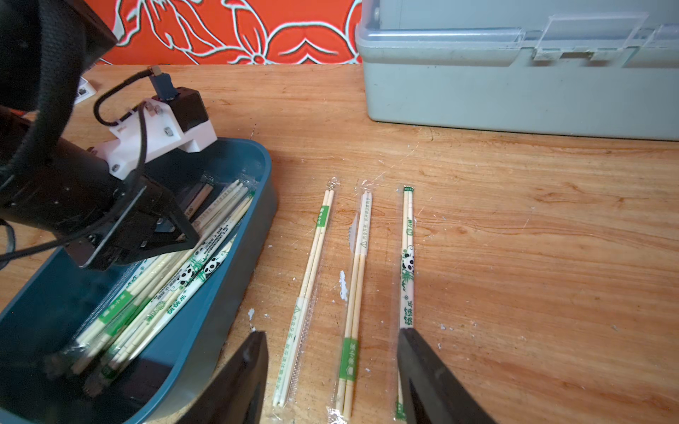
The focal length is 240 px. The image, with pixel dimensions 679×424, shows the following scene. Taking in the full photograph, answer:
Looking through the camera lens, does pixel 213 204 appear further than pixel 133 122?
Yes

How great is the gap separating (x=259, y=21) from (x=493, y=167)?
0.509 meters

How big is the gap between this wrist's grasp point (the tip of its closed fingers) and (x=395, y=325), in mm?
132

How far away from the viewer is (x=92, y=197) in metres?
0.168

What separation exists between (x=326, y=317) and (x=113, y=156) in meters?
0.211

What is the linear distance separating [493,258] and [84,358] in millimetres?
381

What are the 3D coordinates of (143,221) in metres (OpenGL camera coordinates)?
(-0.156, -0.011, -0.196)

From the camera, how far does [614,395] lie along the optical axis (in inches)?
6.58

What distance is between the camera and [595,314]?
0.195 m

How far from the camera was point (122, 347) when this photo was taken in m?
0.212

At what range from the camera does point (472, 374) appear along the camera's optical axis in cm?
18.2

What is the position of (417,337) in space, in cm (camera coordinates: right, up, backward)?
(3.1, -4.4, -8.5)

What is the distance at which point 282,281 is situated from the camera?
239 millimetres

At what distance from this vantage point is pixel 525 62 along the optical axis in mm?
239

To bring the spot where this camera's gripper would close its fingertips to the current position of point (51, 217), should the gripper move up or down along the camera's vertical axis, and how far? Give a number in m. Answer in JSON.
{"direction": "up", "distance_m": 0.044}

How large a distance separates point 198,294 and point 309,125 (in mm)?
265

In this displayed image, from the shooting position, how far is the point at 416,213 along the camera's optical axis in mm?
266

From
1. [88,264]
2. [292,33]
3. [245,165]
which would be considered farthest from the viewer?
[292,33]

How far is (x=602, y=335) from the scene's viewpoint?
187 millimetres

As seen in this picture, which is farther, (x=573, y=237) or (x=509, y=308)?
(x=573, y=237)

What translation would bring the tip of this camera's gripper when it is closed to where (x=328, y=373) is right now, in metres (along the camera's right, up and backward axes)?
(-0.004, -0.075, -0.097)

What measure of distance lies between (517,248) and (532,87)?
0.540 ft

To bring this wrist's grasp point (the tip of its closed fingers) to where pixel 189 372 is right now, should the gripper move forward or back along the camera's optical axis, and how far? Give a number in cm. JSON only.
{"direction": "forward", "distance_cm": 6.9}

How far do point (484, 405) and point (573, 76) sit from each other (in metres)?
0.297

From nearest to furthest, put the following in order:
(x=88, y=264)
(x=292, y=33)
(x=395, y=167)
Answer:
(x=88, y=264) → (x=395, y=167) → (x=292, y=33)

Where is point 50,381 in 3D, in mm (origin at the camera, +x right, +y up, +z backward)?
(-227, -131, -191)

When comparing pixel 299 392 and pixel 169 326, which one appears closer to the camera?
pixel 299 392
